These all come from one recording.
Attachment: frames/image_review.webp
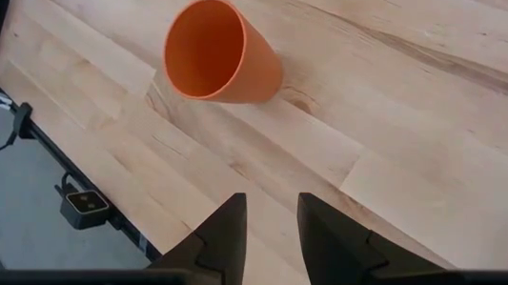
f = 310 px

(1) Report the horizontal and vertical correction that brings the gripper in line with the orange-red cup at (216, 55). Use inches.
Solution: left 1.5; up 1.5
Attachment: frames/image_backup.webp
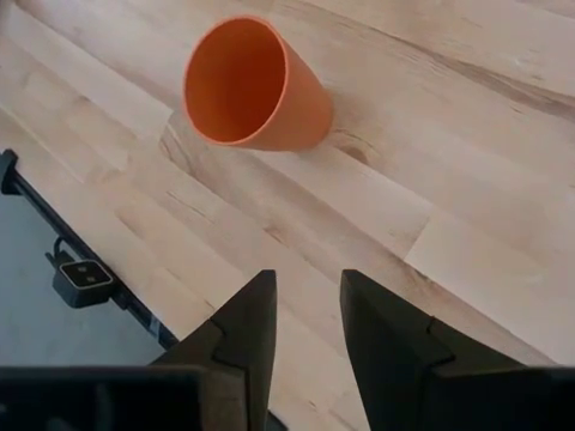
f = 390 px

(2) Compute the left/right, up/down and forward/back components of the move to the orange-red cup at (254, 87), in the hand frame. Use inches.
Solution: left 1.1; up 1.8; forward 8.8
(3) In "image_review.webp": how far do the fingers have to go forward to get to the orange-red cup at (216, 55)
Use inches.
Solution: 8.6
